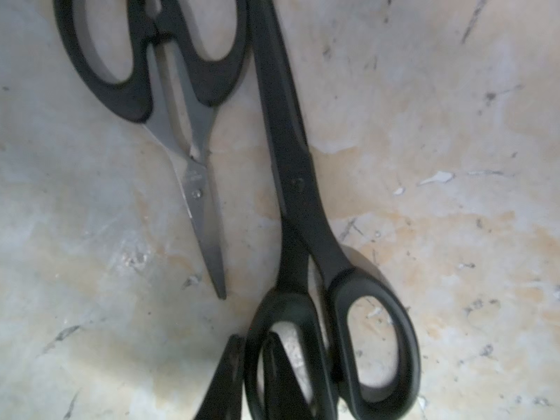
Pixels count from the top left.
Input: Distance of pixel (418, 37) from the lens, in inches?
Output: The image puts pixel (418, 37) at a depth of 3.3 inches.
Input: In this picture, how far from the camera is pixel (195, 63), in inches?
Output: Measured from the camera, pixel (195, 63) is 2.8 inches away.
Input: Under 6 inches from the camera, pixel (102, 236)? Write 1 for yes and 0 for no.
Output: 1
Input: Depth reading at pixel (503, 348), in inches?
Output: From the viewpoint of this photo, pixel (503, 348) is 4.2 inches away.
Input: How far is pixel (201, 353) to pixel (503, 348), in inches?
Output: The 3D distance between pixel (201, 353) and pixel (503, 348) comes to 4.9 inches.
Input: Need depth of pixel (145, 392) from the camera. (Unit: inches)
Output: From where the picture was taken, pixel (145, 392) is about 3.4 inches away.
Input: Give me the depth of pixel (525, 89). (Unit: inches)
Output: Relative to the camera, pixel (525, 89) sits at a depth of 3.6 inches.
